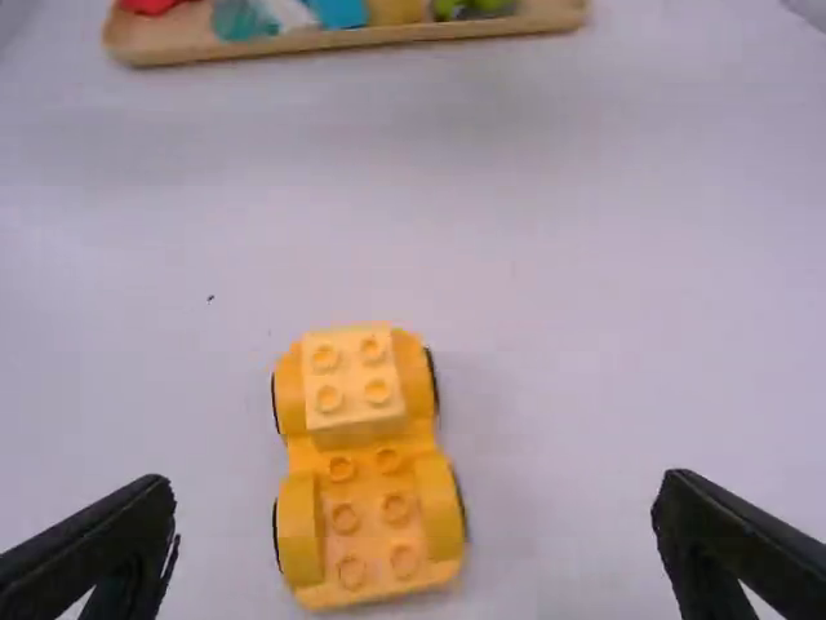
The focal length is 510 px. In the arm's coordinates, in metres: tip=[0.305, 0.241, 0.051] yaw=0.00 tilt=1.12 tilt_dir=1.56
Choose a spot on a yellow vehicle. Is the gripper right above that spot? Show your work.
Yellow vehicle: pixel (368, 505)
Going straight down, the gripper lands at: (417, 581)
Offset right in the picture ≈ -0.016 m
Offset up in the picture ≈ 0.022 m
Picture right, in the arm's axes = (cos(yaw), sin(yaw)) = (cos(0.00), sin(0.00)) = (1.000, 0.000)
Picture up, in the arm's axes = (-sin(yaw), cos(yaw)) = (0.000, 1.000)
Move = offset right × picture right + offset up × picture up = -0.016 × (1.000, 0.000) + 0.022 × (0.000, 1.000) = (-0.016, 0.022) m
New position = tip + move = (0.305, 0.241) + (-0.016, 0.022) = (0.289, 0.263) m
Length of the move = √((-0.016)² + 0.022²) = 0.027 m
Lined up (within 0.02 m)? 0.027 ≥ 0.02, so no
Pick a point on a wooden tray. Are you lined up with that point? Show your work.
Wooden tray: pixel (324, 43)
Going straight down, the gripper lands at: (417, 581)
Offset right in the picture ≈ -0.067 m
Offset up in the picture ≈ 0.360 m
Picture right, in the arm's axes = (cos(yaw), sin(yaw)) = (cos(0.00), sin(0.00)) = (1.000, 0.000)
Picture up, in the arm's axes = (-sin(yaw), cos(yaw)) = (0.000, 1.000)
Move = offset right × picture right + offset up × picture up = -0.067 × (1.000, 0.000) + 0.360 × (0.000, 1.000) = (-0.067, 0.360) m
New position = tip + move = (0.305, 0.241) + (-0.067, 0.360) = (0.238, 0.601) m
Length of the move = √((-0.067)² + 0.360²) = 0.366 m
Lined up (within 0.02 m)? 0.366 ≥ 0.02, so no
